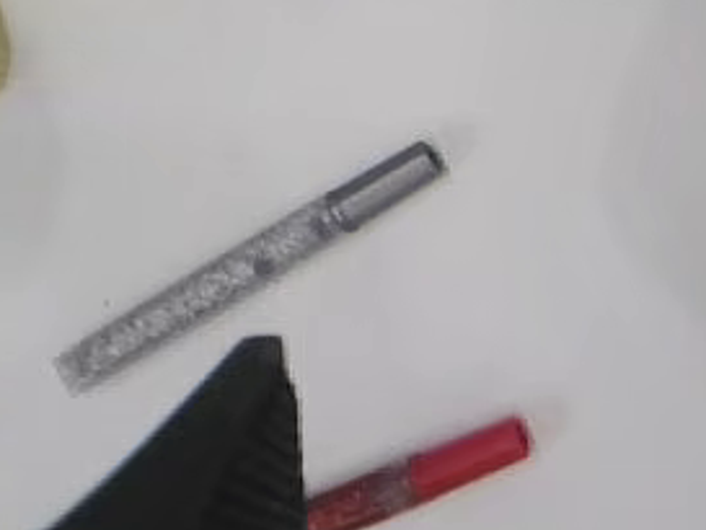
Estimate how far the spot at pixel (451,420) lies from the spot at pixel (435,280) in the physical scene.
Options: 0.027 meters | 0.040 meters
0.040 meters
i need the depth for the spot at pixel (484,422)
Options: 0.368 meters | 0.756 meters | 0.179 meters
0.368 meters
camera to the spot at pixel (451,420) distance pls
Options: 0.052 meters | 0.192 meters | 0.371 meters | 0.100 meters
0.371 meters
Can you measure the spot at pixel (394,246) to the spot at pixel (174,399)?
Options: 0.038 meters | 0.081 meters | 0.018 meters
0.081 meters
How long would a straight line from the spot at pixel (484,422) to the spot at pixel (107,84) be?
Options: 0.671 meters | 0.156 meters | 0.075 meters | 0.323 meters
0.156 meters
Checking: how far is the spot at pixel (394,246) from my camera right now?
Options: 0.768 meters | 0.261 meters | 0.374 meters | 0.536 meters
0.374 meters
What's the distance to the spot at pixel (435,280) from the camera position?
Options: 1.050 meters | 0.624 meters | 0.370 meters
0.370 meters
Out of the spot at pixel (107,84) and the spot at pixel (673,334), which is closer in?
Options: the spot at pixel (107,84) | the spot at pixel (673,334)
the spot at pixel (673,334)
